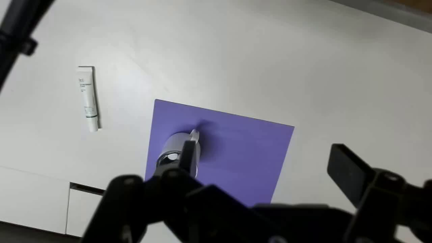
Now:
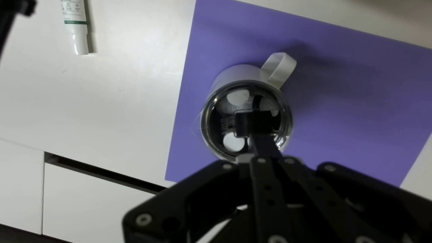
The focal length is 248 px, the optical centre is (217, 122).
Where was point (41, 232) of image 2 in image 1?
[65, 232]
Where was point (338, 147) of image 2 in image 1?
[237, 171]
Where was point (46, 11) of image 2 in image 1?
[75, 109]
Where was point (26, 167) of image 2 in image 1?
[58, 192]
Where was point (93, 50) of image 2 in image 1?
[100, 127]
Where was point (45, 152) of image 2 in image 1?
[70, 182]
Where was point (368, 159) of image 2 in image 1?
[254, 176]
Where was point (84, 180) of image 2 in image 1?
[94, 198]
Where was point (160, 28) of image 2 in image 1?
[136, 116]
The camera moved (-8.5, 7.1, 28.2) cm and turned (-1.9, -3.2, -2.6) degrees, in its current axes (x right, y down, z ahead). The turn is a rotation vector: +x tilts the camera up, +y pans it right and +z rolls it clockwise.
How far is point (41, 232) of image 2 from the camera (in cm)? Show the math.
In image 1: (65, 232)
Lens distortion: small
With the camera's turn undone = (65, 232) rotated by (1.9, 3.2, 2.6) degrees = (81, 213)
Disparity in x = 81 − 41 = 40 px
Pixels from centre = 81 − 217 = -136 px
Depth = (focal length × move right − pixels from centre × move ahead) ÷ disparity = (248 × (-8.5) − (-136) × 28.2) ÷ 40 = (-2108 − (-3835.2)) ÷ 40 = 1727.2 ÷ 40 = 43.2 cm
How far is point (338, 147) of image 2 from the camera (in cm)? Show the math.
In image 1: (237, 171)
Lens distortion: small
With the camera's turn undone = (237, 171) rotated by (1.9, 3.2, 2.6) degrees = (249, 164)
Disparity in x = 249 − 338 = -89 px
Pixels from centre = 249 − 217 = 32 px
Depth = (focal length × move right − pixels from centre × move ahead) ÷ disparity = (248 × (-8.5) − 32 × 28.2) ÷ (-89) = (-2108 − 902.4) ÷ (-89) = -3010.4 ÷ (-89) = 33.8 cm
